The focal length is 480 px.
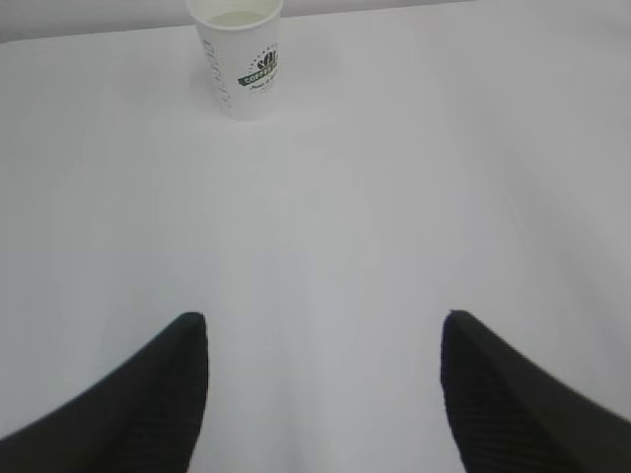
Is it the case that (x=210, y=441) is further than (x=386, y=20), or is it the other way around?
(x=386, y=20)

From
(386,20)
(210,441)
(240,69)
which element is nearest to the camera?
(210,441)

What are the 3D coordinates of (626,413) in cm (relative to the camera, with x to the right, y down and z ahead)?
(21.5, 13.3, 33.7)

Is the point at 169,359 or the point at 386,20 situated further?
the point at 386,20

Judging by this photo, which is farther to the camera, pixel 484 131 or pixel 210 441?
pixel 484 131

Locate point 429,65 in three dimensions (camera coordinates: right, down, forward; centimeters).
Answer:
(13.4, -18.2, 57.2)

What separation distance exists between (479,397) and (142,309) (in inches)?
13.13

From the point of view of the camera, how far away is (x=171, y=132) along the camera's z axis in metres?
0.501

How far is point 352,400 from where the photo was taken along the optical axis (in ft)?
1.109

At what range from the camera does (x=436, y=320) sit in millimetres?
376

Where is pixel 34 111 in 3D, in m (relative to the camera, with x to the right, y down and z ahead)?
(-0.299, -0.115, 0.519)

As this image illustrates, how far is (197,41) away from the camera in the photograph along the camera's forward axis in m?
0.599

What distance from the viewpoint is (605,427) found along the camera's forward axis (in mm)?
71

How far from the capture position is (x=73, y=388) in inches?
13.53

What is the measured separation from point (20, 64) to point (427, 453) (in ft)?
1.934

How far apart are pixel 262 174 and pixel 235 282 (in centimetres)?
11.9

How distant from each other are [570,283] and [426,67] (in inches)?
11.71

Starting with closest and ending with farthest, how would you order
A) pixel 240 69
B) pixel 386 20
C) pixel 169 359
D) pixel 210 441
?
1. pixel 169 359
2. pixel 210 441
3. pixel 240 69
4. pixel 386 20

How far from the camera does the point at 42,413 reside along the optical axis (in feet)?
1.097

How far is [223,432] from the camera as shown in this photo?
32.6 centimetres

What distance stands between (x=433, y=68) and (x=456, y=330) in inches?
20.28

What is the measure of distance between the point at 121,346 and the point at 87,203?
0.151 metres

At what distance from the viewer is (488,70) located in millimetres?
566
